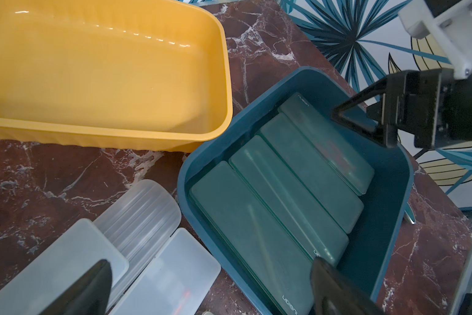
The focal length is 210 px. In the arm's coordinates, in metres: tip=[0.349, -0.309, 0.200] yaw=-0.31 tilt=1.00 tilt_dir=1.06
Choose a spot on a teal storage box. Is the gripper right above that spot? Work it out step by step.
Teal storage box: pixel (187, 169)
Going straight down, the gripper lands at: (167, 268)
Offset right in the image ≈ 0.009 m
Offset up in the image ≈ 0.094 m
Image right, in the arm's axes = (cos(yaw), sin(yaw)) = (cos(-0.31), sin(-0.31)) = (0.952, -0.305)
Image up, in the arm's axes = (-sin(yaw), cos(yaw)) = (0.305, 0.952)
Move = offset right × image right + offset up × image up = 0.009 × (0.952, -0.305) + 0.094 × (0.305, 0.952) = (0.037, 0.087) m
New position = tip + move = (0.349, -0.309) + (0.037, 0.087) = (0.386, -0.222) m
Distance to move = √(0.037² + 0.087²) = 0.095 m
Lined up (within 0.02 m)? 0.095 ≥ 0.02, so no
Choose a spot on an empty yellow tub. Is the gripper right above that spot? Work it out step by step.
Empty yellow tub: pixel (75, 77)
Going straight down, the gripper lands at: (167, 268)
Offset right in the image ≈ -0.159 m
Offset up in the image ≈ 0.239 m
Image right, in the arm's axes = (cos(yaw), sin(yaw)) = (cos(-0.31), sin(-0.31)) = (0.952, -0.305)
Image up, in the arm's axes = (-sin(yaw), cos(yaw)) = (0.305, 0.952)
Move = offset right × image right + offset up × image up = -0.159 × (0.952, -0.305) + 0.239 × (0.305, 0.952) = (-0.078, 0.276) m
New position = tip + move = (0.349, -0.309) + (-0.078, 0.276) = (0.271, -0.033) m
Distance to move = √((-0.078)² + 0.276²) = 0.287 m
Lined up (within 0.02 m)? 0.287 ≥ 0.02, so no
